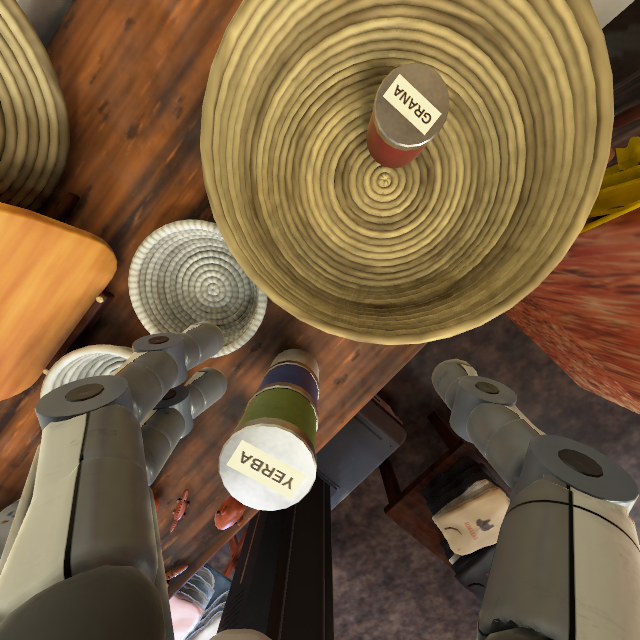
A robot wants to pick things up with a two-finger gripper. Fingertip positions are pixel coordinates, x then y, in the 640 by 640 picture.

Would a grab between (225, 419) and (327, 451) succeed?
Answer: Yes

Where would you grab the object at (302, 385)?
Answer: [[219, 426], [329, 456]]

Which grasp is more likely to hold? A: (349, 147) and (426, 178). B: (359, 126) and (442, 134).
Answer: B

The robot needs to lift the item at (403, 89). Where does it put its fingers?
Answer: [[363, 100], [440, 146]]

